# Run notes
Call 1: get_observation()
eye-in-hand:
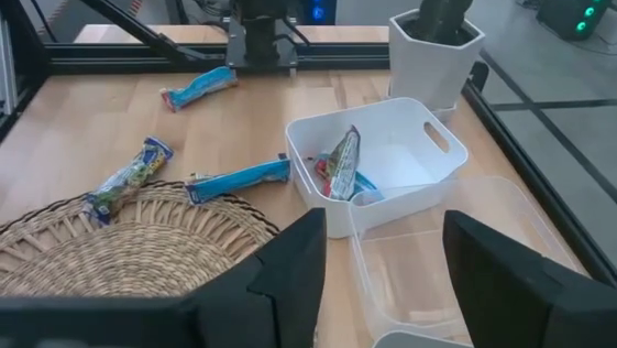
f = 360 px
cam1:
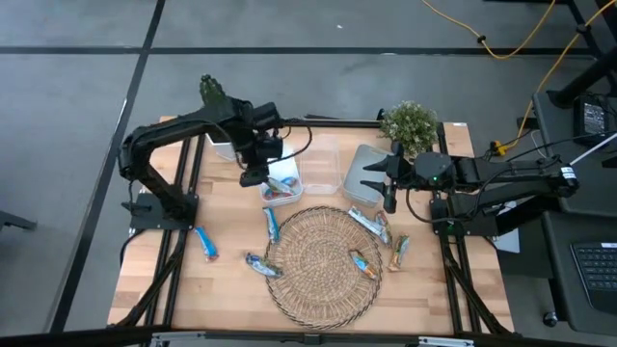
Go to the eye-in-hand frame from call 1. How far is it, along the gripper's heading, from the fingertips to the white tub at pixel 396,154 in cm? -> Approx. 40.3 cm.
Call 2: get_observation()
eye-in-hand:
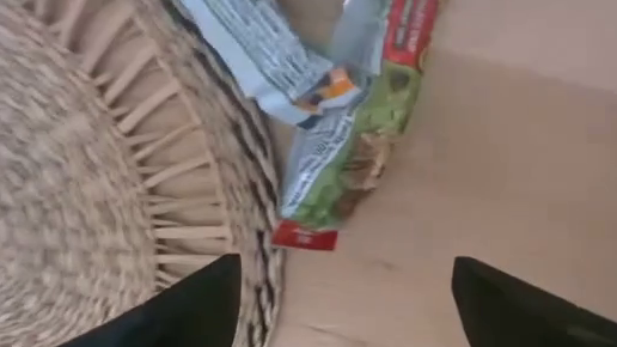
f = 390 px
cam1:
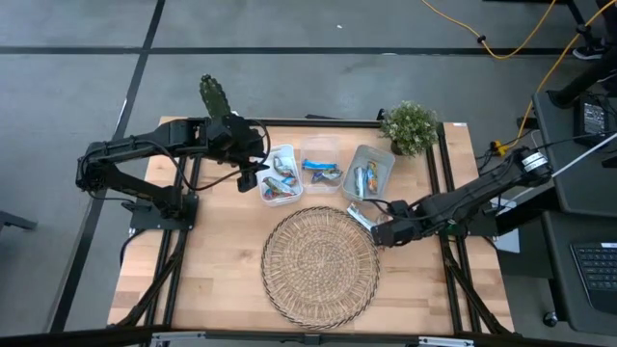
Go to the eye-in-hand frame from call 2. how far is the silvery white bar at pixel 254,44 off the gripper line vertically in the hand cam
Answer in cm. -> 6.0 cm up.
